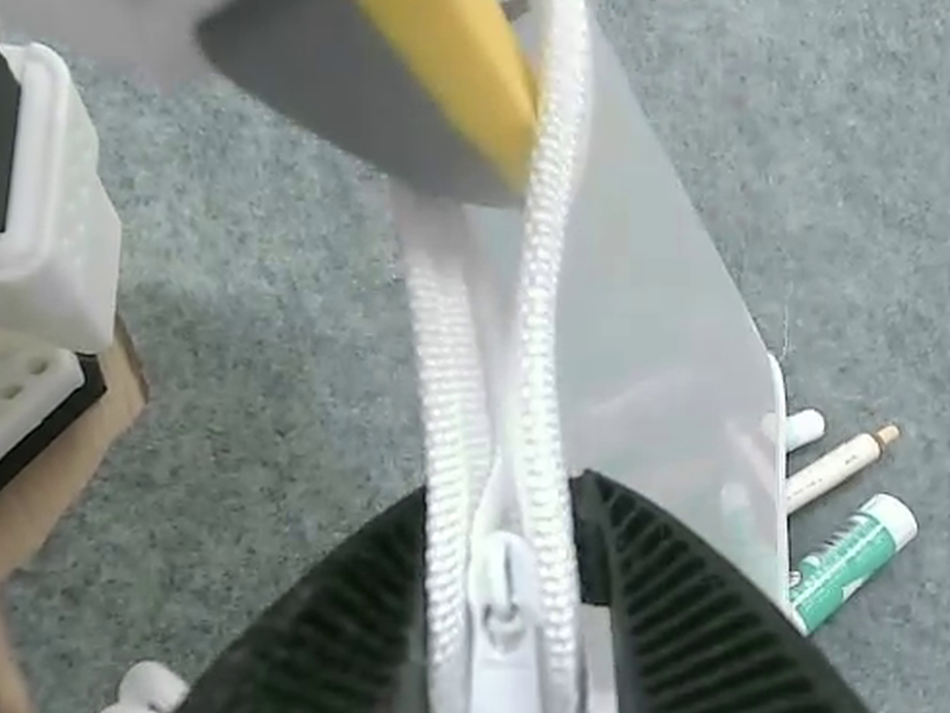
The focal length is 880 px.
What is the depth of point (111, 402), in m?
0.26
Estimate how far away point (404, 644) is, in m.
0.10
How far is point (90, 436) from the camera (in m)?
0.26
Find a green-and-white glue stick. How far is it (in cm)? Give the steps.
Position in the image: (879, 529)
Edges: (830, 542), (865, 580)
Apparent size = √((865 - 830)² + (580 - 542)²) = 52 px
True size ≈ 1.7 cm
Depth = focal length × true size / apparent size = 880 × 1.7 / 52 = 28.8 cm
